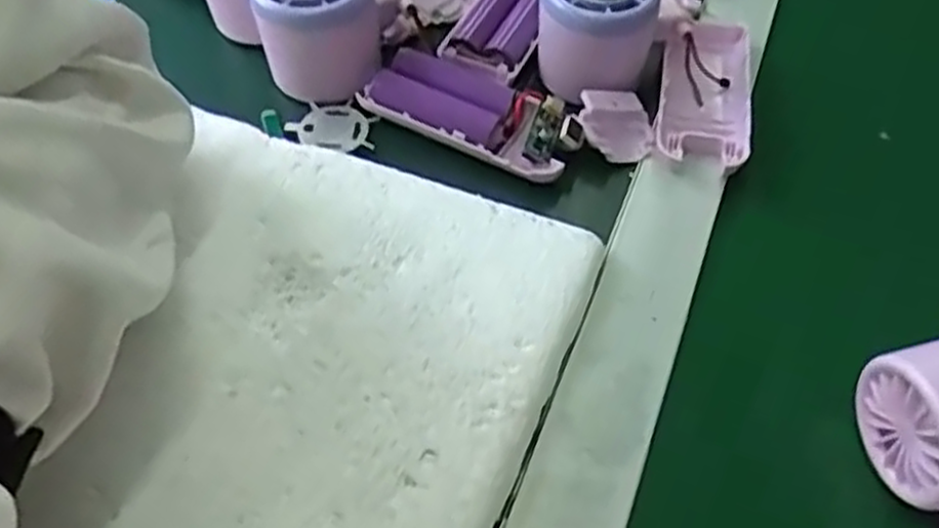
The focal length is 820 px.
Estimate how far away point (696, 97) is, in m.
0.394
